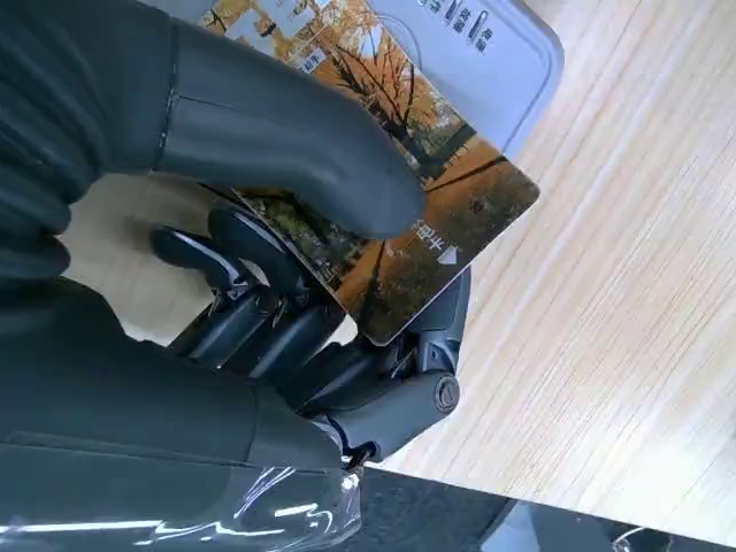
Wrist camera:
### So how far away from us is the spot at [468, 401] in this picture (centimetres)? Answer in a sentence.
Relative to the camera, the spot at [468, 401] sits at a depth of 23.4 cm.

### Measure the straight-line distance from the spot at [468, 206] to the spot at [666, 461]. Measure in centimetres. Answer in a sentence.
The actual distance between the spot at [468, 206] and the spot at [666, 461] is close to 25.5 cm.

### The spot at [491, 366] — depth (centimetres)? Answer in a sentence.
The spot at [491, 366] appears at a camera distance of 23.0 cm.

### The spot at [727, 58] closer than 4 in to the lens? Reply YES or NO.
NO.

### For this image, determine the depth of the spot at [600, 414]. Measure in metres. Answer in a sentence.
The z-distance from the camera to the spot at [600, 414] is 0.256 m.

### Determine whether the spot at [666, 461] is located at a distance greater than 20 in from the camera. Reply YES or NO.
NO.

